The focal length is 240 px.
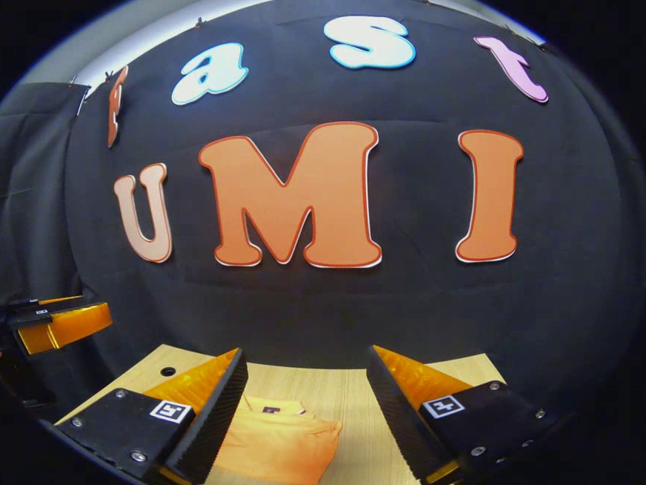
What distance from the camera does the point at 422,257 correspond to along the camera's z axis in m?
0.45

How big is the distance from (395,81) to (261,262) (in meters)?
0.52

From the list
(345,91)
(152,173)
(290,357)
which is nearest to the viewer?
(345,91)

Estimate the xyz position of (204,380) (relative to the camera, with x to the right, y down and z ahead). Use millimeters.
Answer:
(-59, 81, 93)

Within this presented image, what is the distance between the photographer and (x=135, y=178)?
1.556 ft

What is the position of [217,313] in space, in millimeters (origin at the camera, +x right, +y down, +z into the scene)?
(-272, 210, 552)

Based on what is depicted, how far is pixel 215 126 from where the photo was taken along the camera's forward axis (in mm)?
422

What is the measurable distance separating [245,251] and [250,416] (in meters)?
0.48

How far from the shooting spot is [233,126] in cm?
41.9

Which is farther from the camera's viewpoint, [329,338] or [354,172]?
[329,338]

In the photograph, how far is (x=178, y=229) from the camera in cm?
50.1

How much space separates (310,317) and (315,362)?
17.5 cm

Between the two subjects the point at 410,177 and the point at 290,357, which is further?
the point at 290,357

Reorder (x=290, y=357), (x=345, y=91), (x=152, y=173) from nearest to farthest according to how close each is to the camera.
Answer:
(x=345, y=91) < (x=152, y=173) < (x=290, y=357)

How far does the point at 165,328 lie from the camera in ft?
1.99

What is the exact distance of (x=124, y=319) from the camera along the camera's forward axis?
1.769 feet

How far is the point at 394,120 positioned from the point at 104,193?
82.1cm

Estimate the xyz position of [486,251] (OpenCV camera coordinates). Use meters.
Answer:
(0.356, 0.020, 0.428)

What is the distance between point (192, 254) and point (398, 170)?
50.5 centimetres

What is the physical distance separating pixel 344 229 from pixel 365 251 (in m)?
0.06

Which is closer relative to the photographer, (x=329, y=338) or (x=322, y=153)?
(x=322, y=153)

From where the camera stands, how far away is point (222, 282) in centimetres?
52.4

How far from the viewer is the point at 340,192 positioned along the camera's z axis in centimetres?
43.0
